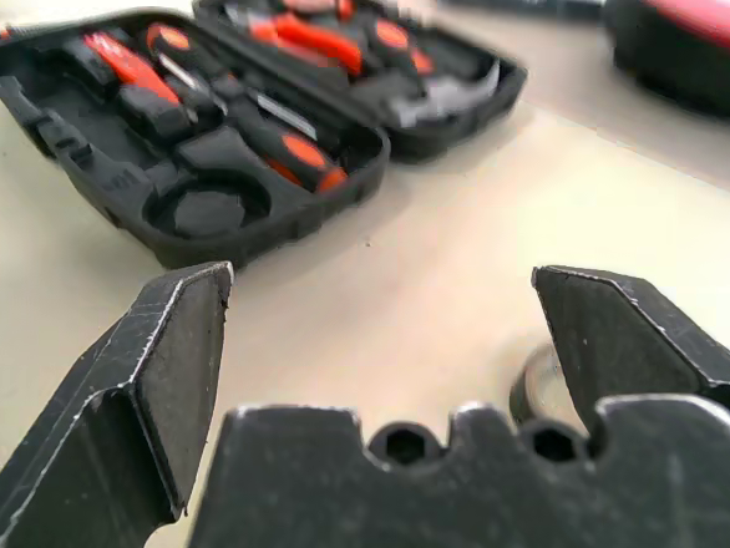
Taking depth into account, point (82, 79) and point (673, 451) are 0.369 m apart.
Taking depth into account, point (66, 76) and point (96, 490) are 0.347 m apart.
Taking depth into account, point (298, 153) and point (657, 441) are 0.230 m apart.
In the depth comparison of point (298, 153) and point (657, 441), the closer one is point (657, 441).
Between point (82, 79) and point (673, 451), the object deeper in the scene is point (82, 79).
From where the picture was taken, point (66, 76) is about 0.316 m away.
